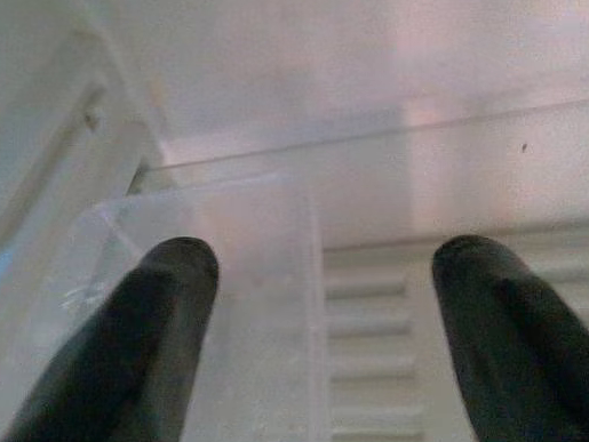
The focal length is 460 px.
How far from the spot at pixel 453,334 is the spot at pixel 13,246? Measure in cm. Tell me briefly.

roughly 18.1cm

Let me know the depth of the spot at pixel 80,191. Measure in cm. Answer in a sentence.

That's 23.7cm.

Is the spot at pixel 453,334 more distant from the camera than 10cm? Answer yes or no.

no

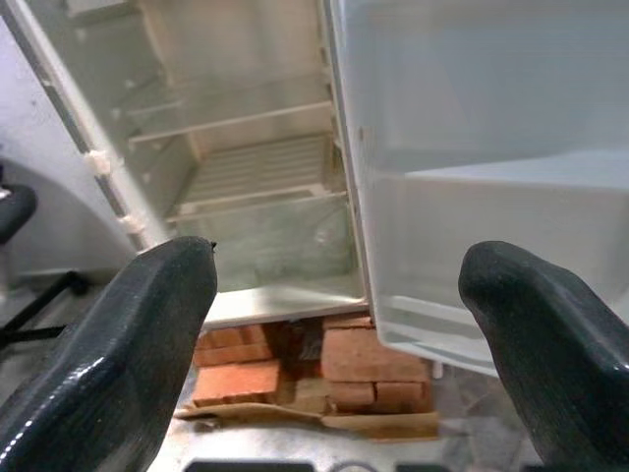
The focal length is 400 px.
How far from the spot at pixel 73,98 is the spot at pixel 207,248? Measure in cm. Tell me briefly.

roughly 64.2cm

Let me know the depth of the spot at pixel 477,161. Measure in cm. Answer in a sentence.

That's 47.7cm.

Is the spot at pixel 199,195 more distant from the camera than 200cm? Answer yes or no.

no

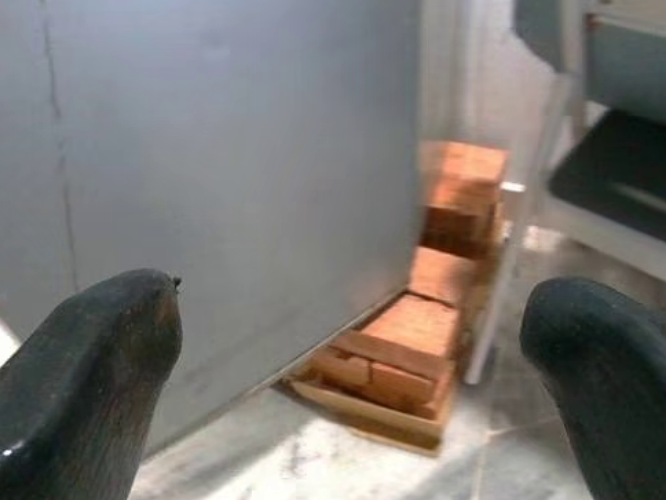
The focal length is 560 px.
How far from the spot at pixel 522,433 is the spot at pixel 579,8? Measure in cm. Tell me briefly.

roughly 59.0cm

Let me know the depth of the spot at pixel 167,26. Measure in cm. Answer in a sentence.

That's 37.9cm.

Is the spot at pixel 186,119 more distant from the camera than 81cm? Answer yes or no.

no

